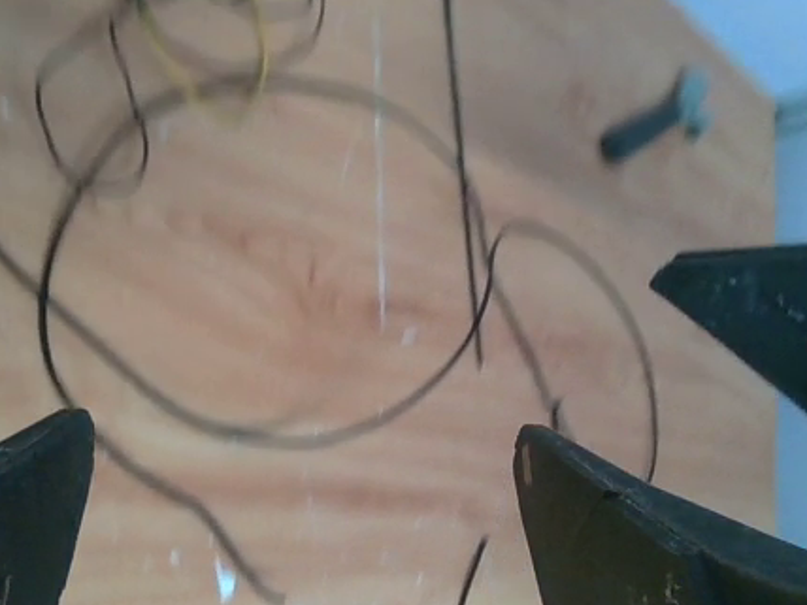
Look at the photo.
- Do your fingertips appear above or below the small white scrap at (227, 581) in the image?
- above
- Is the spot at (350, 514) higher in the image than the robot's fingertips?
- nope
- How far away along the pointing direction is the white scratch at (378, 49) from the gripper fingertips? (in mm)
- approx. 293 mm
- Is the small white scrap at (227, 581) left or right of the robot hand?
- left
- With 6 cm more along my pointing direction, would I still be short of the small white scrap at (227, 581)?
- nope
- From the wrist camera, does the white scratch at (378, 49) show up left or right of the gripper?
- right
